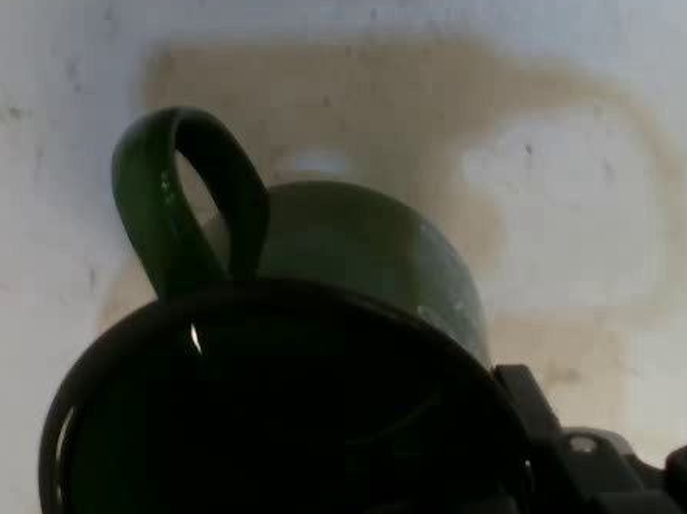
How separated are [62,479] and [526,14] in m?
0.159

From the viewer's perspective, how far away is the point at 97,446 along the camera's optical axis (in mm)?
172

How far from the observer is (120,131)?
256 millimetres

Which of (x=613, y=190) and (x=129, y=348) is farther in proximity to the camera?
(x=613, y=190)

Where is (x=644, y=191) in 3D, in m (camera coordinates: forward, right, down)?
(0.251, 0.079, -0.017)

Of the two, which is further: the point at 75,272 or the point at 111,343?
the point at 75,272

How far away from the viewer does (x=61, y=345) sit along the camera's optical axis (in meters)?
0.276

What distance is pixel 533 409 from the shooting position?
0.159m

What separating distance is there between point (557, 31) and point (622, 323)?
82 mm

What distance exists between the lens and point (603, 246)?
256 mm

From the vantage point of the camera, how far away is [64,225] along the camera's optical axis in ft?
0.869

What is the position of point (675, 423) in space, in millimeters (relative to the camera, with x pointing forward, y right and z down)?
(270, 94, 47)

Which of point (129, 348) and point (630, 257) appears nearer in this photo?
point (129, 348)

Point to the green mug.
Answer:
[359,272]

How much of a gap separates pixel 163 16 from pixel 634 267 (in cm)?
14.3

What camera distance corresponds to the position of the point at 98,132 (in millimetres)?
256

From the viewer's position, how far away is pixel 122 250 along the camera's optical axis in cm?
26.6

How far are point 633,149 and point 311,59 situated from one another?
8.7 cm
